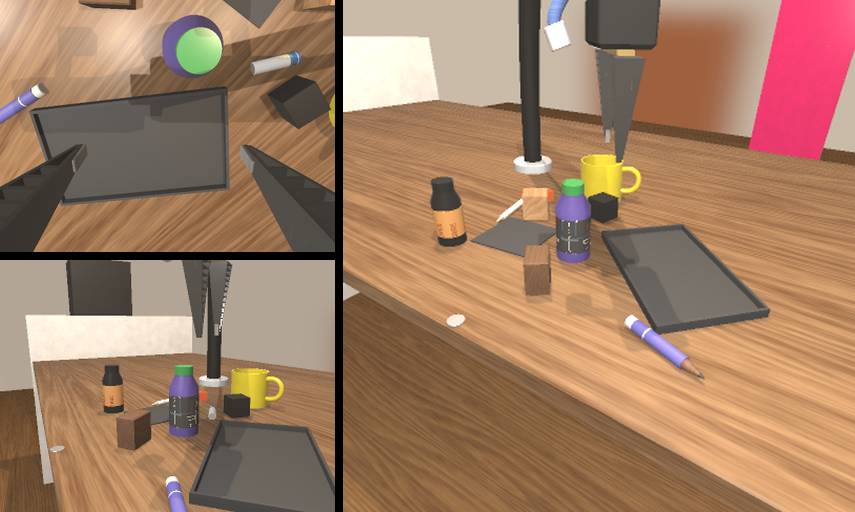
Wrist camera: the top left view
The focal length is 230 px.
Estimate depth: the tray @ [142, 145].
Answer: around 296 mm
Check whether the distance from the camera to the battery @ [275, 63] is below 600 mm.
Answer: yep
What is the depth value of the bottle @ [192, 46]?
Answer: around 147 mm
